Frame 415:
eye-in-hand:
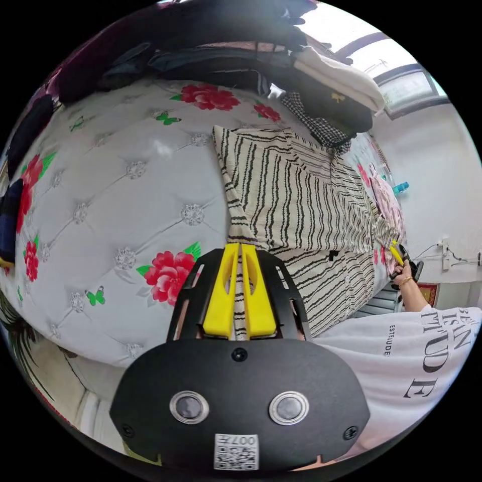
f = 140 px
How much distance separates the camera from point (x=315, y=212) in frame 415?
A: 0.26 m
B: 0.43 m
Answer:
A: 0.26 m
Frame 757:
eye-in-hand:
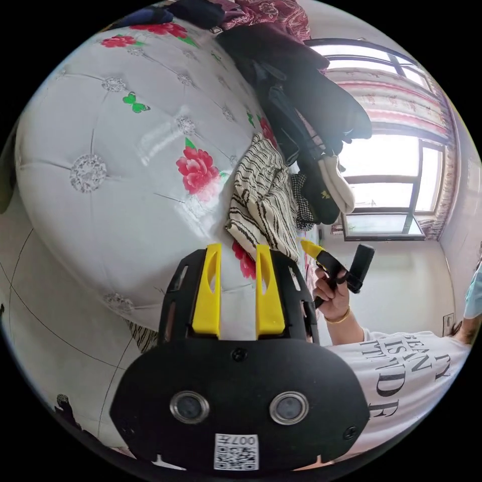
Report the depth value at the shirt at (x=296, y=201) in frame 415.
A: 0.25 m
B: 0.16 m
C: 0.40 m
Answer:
A: 0.25 m
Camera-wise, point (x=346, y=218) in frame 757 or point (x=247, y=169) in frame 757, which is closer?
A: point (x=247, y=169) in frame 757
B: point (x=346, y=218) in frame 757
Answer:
A: point (x=247, y=169) in frame 757
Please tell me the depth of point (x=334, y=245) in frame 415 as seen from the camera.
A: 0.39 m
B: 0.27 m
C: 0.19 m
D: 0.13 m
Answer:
B: 0.27 m
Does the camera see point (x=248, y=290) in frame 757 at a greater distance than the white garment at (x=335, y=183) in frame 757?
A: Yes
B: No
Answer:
B: No
